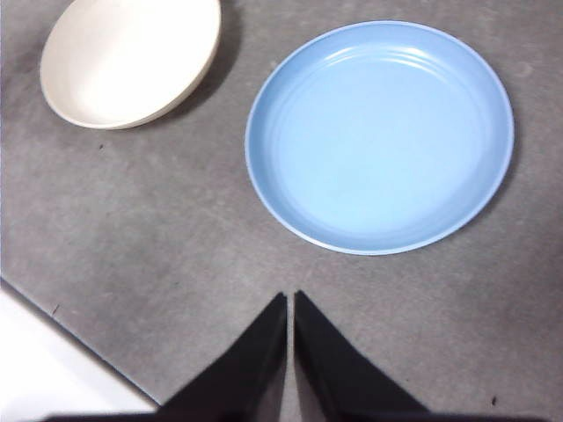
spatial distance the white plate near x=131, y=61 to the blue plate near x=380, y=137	27.2 cm
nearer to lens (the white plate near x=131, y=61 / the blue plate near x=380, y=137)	the blue plate
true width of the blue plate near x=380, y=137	20.0 cm
